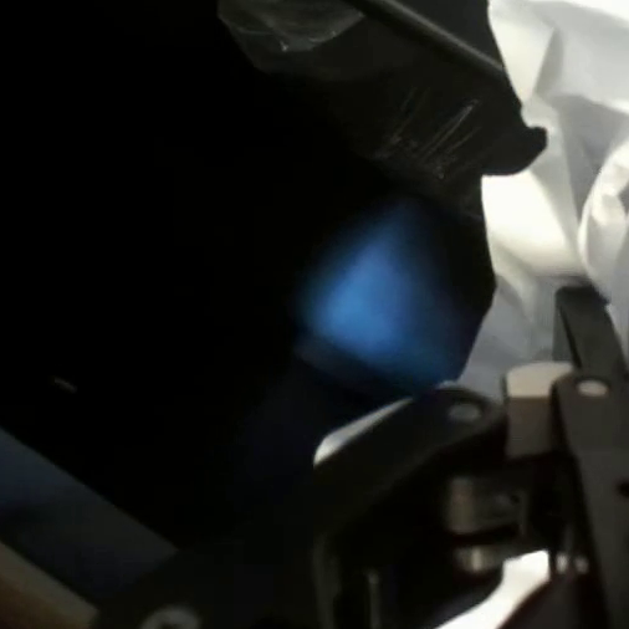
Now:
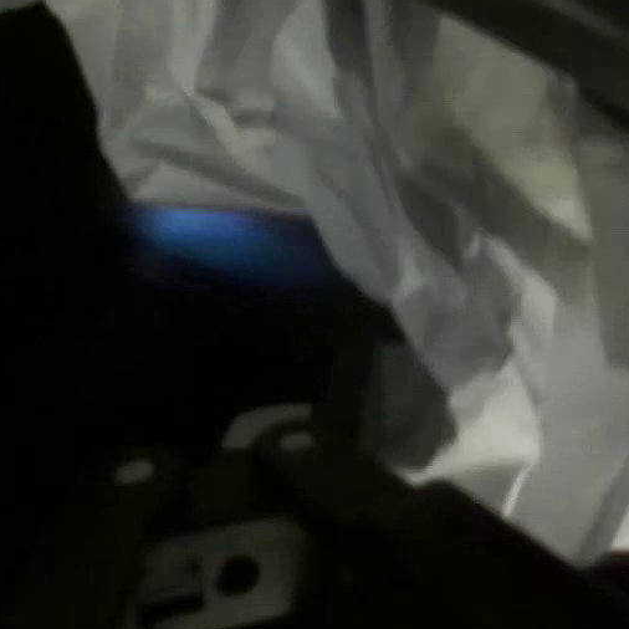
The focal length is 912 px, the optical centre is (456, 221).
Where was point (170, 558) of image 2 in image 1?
on the gripper
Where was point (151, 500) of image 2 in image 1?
on the gripper
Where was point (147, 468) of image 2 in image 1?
on the gripper
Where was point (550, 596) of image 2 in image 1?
on the gripper
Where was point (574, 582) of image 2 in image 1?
on the gripper
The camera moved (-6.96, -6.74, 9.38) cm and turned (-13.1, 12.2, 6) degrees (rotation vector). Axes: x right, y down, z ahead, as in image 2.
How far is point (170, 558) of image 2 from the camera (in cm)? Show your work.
In image 1: it moves with the camera, so can't triangulate
Estimated depth ≈ 10.0 cm
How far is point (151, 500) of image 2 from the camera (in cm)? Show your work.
In image 1: it moves with the camera, so can't triangulate
Estimated depth ≈ 10.1 cm
